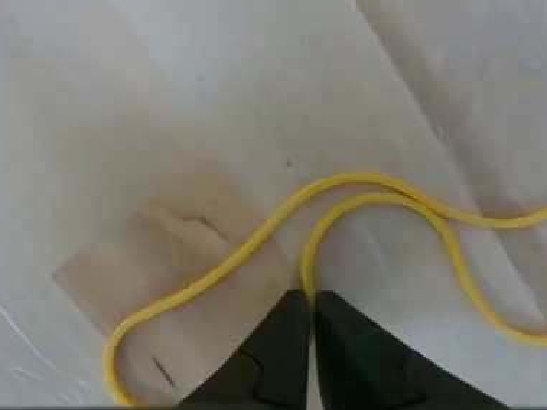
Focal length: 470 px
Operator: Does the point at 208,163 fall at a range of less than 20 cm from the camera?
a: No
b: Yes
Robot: b: Yes
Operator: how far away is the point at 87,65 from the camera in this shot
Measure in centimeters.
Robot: 7 cm
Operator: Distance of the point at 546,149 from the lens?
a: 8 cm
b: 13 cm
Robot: a: 8 cm
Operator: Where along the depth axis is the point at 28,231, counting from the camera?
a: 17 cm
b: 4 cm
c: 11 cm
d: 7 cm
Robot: d: 7 cm
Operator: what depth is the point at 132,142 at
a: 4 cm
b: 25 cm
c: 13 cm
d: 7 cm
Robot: d: 7 cm
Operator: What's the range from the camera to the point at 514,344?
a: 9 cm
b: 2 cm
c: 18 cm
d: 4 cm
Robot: a: 9 cm
